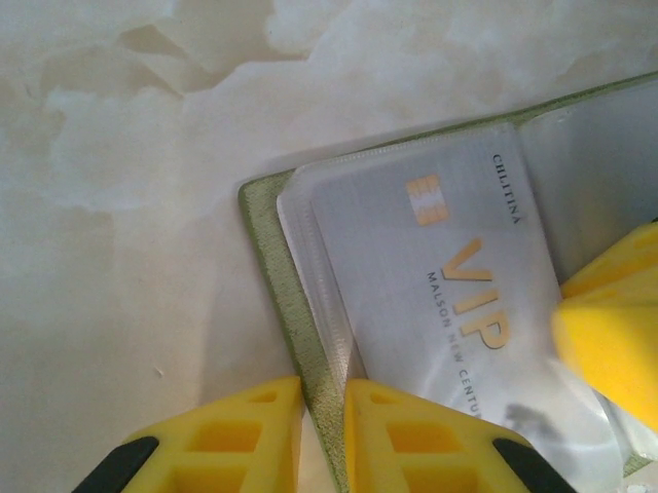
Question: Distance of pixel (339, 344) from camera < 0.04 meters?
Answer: No.

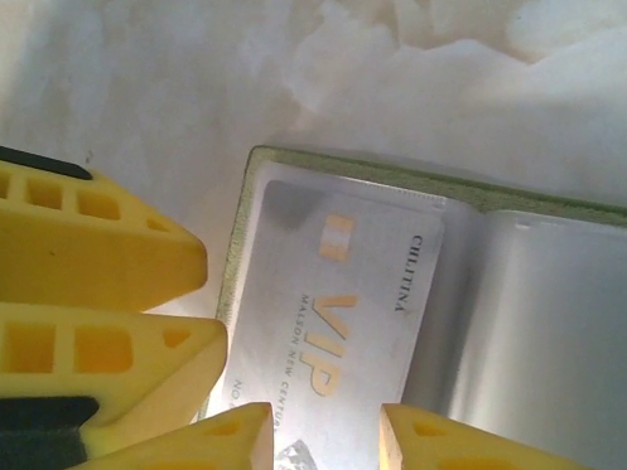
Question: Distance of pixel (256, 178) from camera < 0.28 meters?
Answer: Yes.

